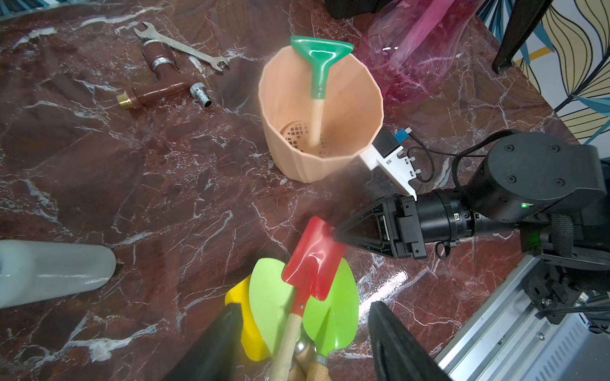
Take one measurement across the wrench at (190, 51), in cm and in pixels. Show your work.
True size ~ 12.4 cm
Edges: (144, 30), (218, 64)
Size in pixels = sqrt((218 - 144)**2 + (64 - 30)**2) = 81 px
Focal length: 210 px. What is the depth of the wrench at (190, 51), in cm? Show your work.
Depth = focal length * true size / size in pixels = 210 * 12.4 / 81 = 32.1 cm
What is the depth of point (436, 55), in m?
0.32
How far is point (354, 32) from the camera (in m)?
0.43
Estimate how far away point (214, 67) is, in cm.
34.5
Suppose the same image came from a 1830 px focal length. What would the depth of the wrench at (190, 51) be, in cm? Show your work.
Depth = focal length * true size / size in pixels = 1830 * 12.4 / 81 = 280.1 cm
